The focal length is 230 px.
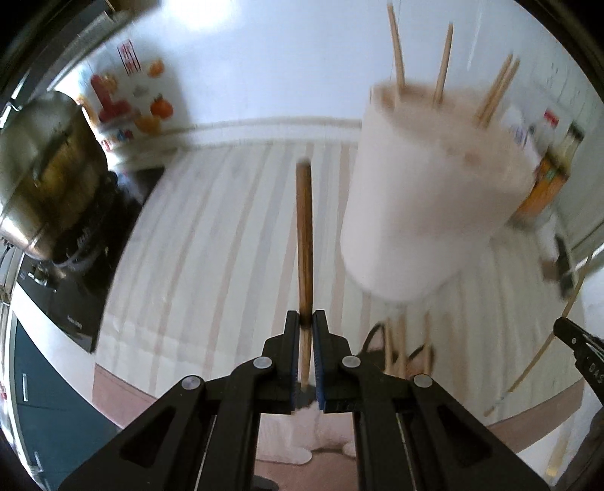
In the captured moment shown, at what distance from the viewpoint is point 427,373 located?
0.218 m

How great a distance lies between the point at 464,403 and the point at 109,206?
2.092 ft

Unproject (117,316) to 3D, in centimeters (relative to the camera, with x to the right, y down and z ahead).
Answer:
(-29.0, 9.2, 26.4)

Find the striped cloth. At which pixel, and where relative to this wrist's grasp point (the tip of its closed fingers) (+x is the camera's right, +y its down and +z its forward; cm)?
(227, 227), offset (-11.2, -7.8, 19.1)

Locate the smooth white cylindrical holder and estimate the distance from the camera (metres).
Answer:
[434,196], 0.110 metres

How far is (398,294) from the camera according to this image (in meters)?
0.232

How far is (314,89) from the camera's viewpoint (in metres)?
0.305

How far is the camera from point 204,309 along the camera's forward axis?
26.9cm

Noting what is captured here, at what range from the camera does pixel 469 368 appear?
8.41 inches

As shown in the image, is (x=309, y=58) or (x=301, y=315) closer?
(x=301, y=315)

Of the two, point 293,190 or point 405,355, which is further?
point 293,190

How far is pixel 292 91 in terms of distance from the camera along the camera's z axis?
313mm

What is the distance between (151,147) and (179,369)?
1.600 feet

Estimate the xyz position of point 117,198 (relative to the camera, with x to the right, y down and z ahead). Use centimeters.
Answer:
(-37.5, -11.8, 34.1)

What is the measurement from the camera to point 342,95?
30.7cm

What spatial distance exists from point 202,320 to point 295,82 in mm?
380

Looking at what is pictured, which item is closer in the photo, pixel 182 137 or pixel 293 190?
pixel 293 190

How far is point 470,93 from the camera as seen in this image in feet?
0.740
